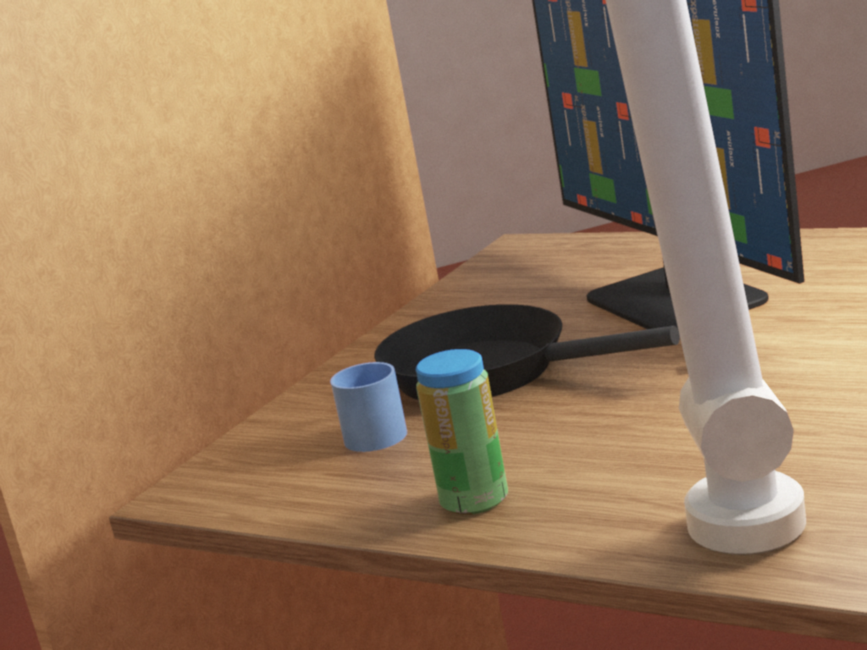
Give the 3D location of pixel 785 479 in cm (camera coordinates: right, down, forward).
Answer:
(31.9, 14.0, 121.1)

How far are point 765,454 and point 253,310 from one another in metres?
0.967

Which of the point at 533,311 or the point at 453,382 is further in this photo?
the point at 533,311

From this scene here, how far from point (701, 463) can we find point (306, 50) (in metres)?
0.993

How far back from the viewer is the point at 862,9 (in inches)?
217.46

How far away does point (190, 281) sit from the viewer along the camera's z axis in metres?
1.814

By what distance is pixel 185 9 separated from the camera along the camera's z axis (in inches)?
70.68

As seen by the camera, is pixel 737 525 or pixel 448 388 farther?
pixel 448 388

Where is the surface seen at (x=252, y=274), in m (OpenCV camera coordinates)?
(-0.261, -0.073, 1.927)

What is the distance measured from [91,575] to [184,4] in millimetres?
759

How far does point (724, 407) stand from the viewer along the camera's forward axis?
1.126 metres

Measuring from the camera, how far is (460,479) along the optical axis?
1.313 meters

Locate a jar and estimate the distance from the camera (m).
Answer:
[461, 432], 1.295 m

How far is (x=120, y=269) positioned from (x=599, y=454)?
677 millimetres

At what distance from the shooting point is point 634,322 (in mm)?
1743

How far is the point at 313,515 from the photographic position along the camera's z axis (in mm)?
1391

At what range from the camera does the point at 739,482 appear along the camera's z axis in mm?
1165

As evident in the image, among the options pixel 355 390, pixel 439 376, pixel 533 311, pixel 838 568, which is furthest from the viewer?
pixel 533 311
